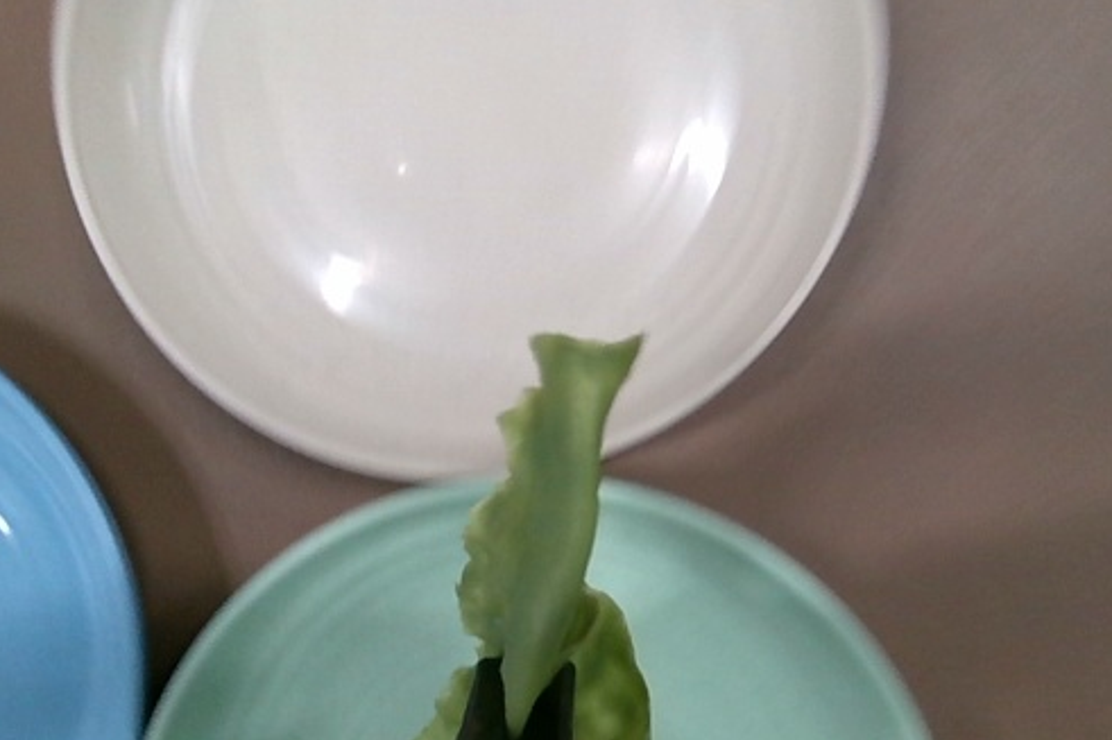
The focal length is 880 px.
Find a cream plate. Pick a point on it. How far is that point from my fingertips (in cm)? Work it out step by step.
Where the fingertips would meet: pixel (525, 702), depth ~ 16.4 cm
Cream plate: pixel (413, 102), depth ~ 22.7 cm
Forward = object depth - fingertip depth = 22.7 - 16.4 = 6.3 cm
Right of the fingertips ~ -3.3 cm
Down from the fingertips ~ -13.3 cm
Total distance = sqrt(forward**2 + right**2 + down**2) = sqrt(6.3**2 + (-3.3)**2 + (-13.3)**2) = 15.1 cm
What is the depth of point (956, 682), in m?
0.23
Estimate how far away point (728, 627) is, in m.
0.22
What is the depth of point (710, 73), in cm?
21.9
